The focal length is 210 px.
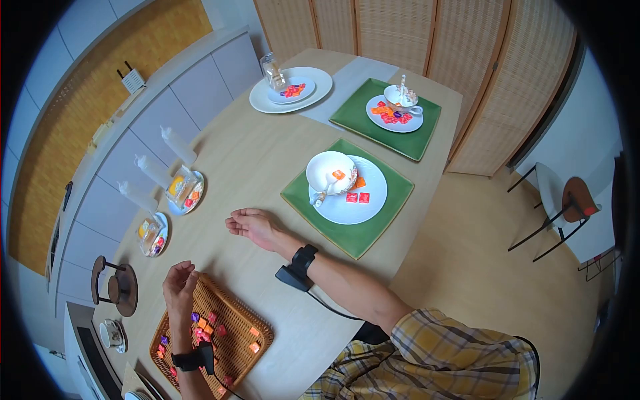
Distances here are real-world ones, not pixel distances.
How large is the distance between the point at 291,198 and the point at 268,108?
360mm

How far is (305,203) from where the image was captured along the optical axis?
0.459 meters

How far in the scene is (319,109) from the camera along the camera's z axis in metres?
0.604

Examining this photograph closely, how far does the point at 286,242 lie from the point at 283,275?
0.067 metres

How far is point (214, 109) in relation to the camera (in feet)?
5.345

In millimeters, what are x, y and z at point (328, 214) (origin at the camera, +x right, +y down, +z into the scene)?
(27, 22, 435)

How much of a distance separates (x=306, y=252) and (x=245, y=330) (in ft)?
0.759

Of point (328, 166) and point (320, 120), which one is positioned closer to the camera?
point (328, 166)

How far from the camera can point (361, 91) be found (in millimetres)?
611

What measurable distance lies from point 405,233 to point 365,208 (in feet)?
0.360

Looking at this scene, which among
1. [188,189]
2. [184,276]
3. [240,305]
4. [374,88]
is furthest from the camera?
[374,88]

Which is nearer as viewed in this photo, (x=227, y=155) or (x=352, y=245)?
(x=352, y=245)

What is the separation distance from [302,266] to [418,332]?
0.237m

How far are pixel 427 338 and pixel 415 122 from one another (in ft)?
1.797

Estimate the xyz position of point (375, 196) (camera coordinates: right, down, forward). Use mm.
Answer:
(131, -17, 439)

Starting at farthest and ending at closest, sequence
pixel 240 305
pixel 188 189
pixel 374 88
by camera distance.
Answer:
pixel 374 88, pixel 188 189, pixel 240 305

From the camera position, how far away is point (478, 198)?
3.578 feet

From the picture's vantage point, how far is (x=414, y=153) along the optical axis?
47.9 centimetres

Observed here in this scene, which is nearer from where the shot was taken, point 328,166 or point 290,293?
point 290,293

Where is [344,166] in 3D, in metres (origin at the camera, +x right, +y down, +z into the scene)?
(0.065, -0.084, 0.459)

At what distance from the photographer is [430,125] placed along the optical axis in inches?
20.37

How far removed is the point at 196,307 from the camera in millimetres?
396

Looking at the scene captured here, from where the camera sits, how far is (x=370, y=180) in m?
0.458
